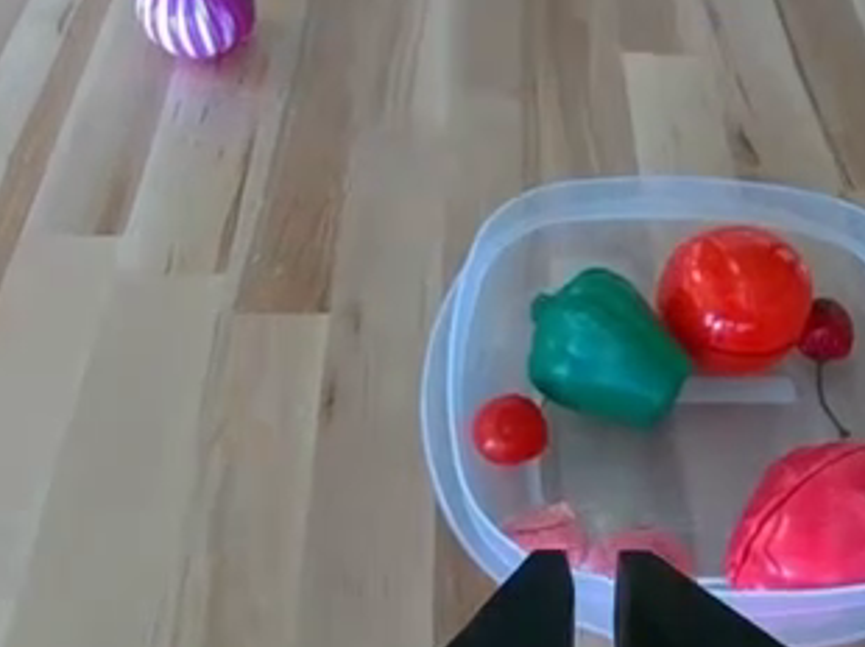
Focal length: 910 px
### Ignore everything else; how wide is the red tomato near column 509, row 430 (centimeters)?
2.5 cm.

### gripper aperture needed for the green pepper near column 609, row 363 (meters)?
0.058 m.

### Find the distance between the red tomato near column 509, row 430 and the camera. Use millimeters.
316 mm.

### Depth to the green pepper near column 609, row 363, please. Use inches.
12.0 in.

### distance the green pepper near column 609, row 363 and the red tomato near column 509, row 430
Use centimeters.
4.2 cm.

